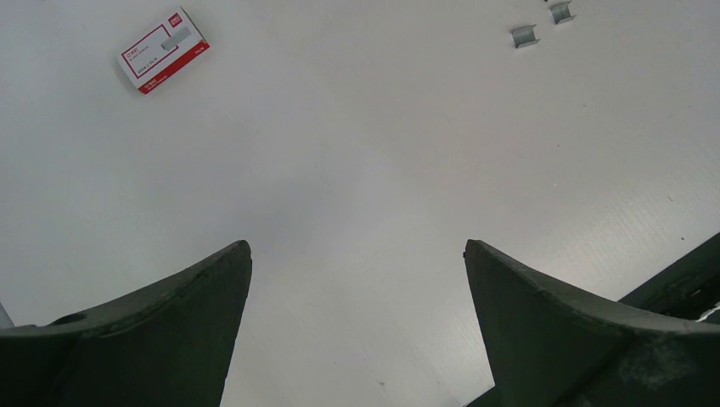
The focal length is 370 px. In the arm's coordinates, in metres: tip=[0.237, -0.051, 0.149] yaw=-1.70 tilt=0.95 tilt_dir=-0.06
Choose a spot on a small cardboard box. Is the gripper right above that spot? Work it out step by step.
Small cardboard box: pixel (168, 46)
Where the gripper would land: (376, 239)
Gap right in the picture ≈ -0.168 m
Gap up in the picture ≈ 0.157 m
Picture right, in the arm's axes = (cos(yaw), sin(yaw)) = (cos(-1.70), sin(-1.70)) = (-0.129, -0.992)
Picture up, in the arm's axes = (-sin(yaw), cos(yaw)) = (0.992, -0.129)
Move = gap right × picture right + gap up × picture up = -0.168 × (-0.129, -0.992) + 0.157 × (0.992, -0.129) = (0.177, 0.146) m
Target = tip + move = (0.237, -0.051) + (0.177, 0.146) = (0.414, 0.095) m
Distance to move = √(0.177² + 0.146²) = 0.229 m
Lined up (within 0.02 m)? 0.229 ≥ 0.02, so no
